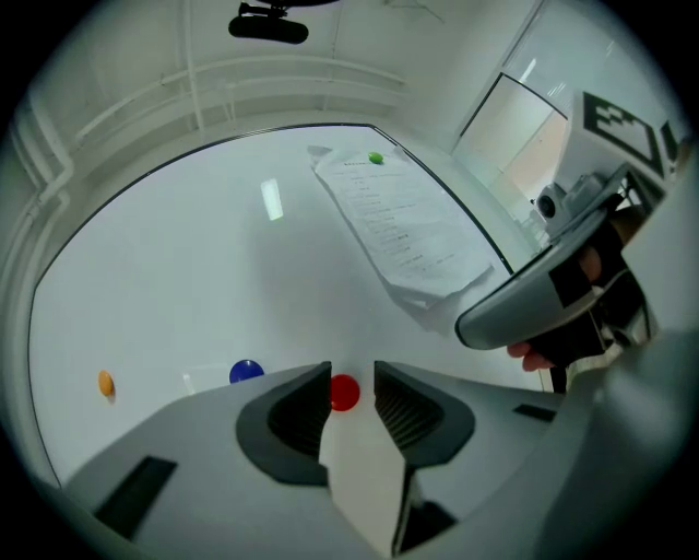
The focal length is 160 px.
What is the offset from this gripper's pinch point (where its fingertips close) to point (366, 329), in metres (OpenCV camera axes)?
(0.006, -0.008, 0.038)

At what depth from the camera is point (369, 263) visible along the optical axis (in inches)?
6.90

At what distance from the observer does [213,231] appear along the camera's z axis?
15.3cm

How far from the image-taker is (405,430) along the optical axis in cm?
6.4

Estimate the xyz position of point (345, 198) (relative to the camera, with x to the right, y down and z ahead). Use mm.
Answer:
(-7, -110, 208)

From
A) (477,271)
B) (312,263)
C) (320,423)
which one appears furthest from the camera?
(477,271)

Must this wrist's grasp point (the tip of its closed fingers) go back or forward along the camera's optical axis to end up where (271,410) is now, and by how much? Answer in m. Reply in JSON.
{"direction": "back", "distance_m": 0.060}

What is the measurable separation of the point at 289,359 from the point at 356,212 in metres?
0.179

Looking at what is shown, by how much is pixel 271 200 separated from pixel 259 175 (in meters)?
0.065

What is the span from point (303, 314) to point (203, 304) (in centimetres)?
9.7

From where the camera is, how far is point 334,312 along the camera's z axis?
148 mm

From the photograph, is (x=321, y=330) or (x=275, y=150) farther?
(x=275, y=150)

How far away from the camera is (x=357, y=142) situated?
29.4 cm

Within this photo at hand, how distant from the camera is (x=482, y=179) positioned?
0.991m

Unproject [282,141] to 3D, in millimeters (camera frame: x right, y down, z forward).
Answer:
(-132, -267, 249)

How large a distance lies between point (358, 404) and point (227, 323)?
13.4 cm

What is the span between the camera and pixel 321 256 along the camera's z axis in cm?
16.7

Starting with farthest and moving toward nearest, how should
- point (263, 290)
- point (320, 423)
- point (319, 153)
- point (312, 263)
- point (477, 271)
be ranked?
point (319, 153), point (477, 271), point (312, 263), point (263, 290), point (320, 423)

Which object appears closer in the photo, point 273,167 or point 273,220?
point 273,220

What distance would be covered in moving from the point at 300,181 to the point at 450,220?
9.49 inches

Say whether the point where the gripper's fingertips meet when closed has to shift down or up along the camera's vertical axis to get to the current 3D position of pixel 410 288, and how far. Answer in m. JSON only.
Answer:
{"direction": "up", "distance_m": 0.045}

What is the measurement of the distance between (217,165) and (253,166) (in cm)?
7.1

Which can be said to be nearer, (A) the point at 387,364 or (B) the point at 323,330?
(A) the point at 387,364

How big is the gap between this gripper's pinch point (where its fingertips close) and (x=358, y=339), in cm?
3.3

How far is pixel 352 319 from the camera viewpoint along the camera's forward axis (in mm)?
149

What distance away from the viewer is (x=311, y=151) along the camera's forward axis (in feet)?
0.729

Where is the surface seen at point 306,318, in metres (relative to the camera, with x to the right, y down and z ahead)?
(-0.039, 0.034, 0.141)
